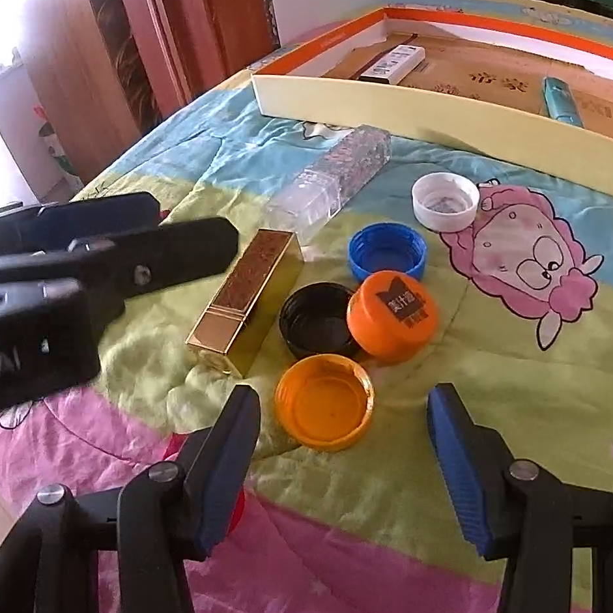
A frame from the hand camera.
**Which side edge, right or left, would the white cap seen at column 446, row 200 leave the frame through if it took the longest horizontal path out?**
left

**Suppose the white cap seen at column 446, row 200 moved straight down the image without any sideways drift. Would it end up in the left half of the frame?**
no

